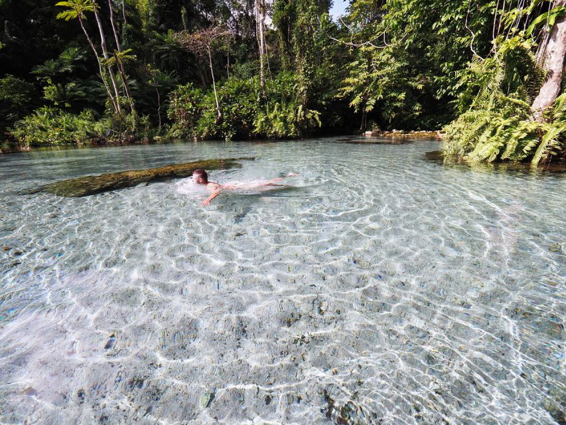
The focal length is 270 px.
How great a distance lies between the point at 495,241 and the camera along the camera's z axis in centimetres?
310

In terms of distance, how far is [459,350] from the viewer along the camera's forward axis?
68.9 inches

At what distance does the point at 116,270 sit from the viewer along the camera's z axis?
2758 mm

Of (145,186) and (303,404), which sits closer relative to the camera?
(303,404)

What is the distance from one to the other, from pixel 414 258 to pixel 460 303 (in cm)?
70

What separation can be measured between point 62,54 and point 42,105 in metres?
4.20

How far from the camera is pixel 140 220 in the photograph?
3.99m

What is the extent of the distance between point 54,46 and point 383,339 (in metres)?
30.7

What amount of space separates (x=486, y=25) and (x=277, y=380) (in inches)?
616

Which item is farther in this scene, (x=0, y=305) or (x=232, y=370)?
(x=0, y=305)

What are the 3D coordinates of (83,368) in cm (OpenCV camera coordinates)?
(-127, 100, 170)

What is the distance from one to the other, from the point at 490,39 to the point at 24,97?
2736cm

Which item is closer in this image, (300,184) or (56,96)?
(300,184)

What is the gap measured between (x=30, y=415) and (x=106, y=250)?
1995 mm

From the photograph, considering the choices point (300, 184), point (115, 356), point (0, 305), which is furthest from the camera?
point (300, 184)

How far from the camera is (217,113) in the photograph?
16.9 meters

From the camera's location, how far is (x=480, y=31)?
35.4 feet

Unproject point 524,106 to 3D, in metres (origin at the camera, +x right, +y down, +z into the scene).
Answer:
(6.32, -2.77, 6.96)

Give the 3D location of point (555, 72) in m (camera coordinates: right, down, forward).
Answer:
(6.75, -3.47, 6.58)

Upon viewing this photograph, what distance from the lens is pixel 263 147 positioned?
12742 mm

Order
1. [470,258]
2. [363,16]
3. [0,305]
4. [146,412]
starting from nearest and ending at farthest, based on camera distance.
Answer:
[146,412] → [0,305] → [470,258] → [363,16]

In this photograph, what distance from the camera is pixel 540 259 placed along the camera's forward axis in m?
2.71

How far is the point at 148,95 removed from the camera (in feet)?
71.6
